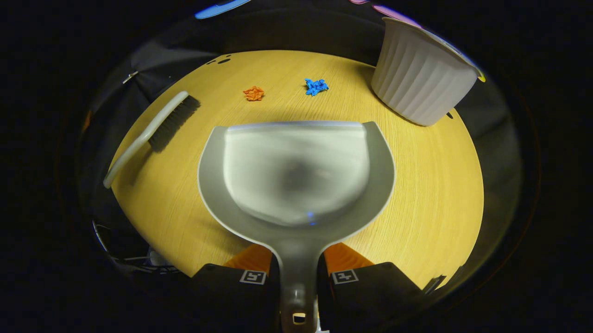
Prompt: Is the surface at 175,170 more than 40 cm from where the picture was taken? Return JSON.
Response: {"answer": false}

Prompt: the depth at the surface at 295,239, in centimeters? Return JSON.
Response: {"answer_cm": 11.7}

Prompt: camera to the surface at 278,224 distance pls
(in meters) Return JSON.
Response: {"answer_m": 0.146}

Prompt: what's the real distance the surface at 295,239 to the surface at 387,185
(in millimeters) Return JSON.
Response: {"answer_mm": 103}

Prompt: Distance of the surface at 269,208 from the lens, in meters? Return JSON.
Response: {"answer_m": 0.154}

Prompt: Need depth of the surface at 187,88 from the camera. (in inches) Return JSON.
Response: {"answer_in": 11.5}

